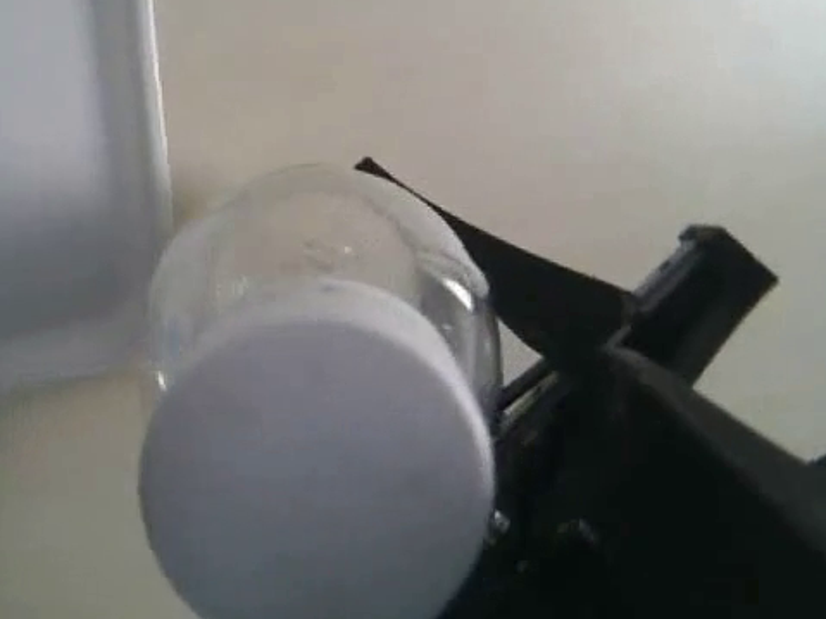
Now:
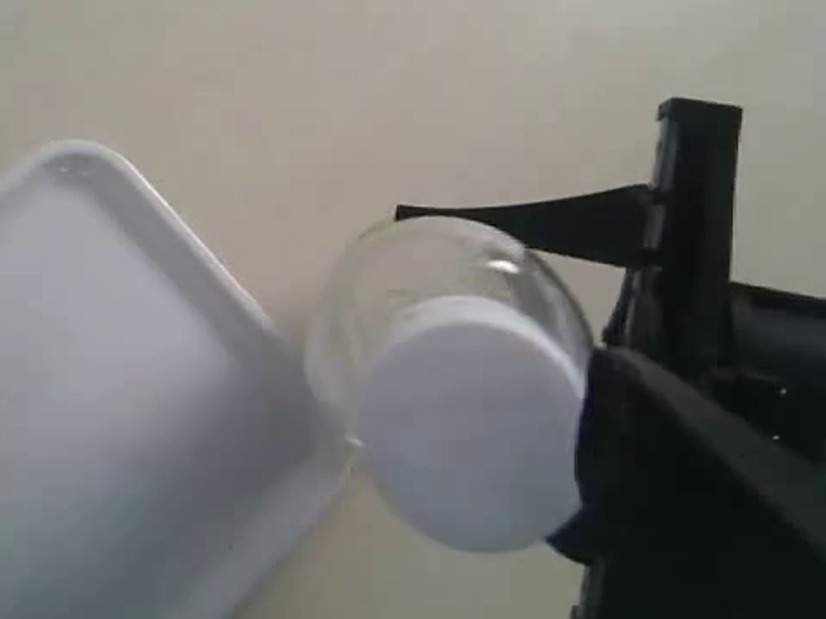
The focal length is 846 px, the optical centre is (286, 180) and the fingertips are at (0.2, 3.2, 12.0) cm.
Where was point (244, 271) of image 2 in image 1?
[173, 117]
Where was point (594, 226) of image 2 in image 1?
[559, 306]
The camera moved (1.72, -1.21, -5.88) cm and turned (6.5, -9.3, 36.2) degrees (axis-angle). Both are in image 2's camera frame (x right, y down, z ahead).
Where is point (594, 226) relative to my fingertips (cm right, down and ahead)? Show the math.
In image 1: (559, 306)
Lens distortion: small
With the camera's turn undone = (559, 306) rotated by (-6.5, 9.3, -36.2) degrees = (771, 164)
Parallax in x = 771 − 594 = 177 px
Pixels from centre = 771 − 286 = 485 px
Depth = (focal length × move right − pixels from centre × move ahead) ÷ parallax = (846 × 1.72 − 485 × (-5.88)) ÷ 177 = (1455.12 − (-2851.8)) ÷ 177 = 4306.92 ÷ 177 = 24.3 cm
Right of the camera = (x − centre x) × depth ÷ focal length = (594 − 286) × 24.3 ÷ 846 = 8.8 cm
Down from the camera = (y − centre y) × depth ÷ focal length = (226 − 180) × 24.3 ÷ 846 = 1.3 cm
From the fingertips = (right, down, depth) − fingertips = (8.8, 1.3, 24.3) − (0.2, 3.2, 12.0) = (8.6, -1.9, 12.3) cm
Is that point where the fingertips would close? no
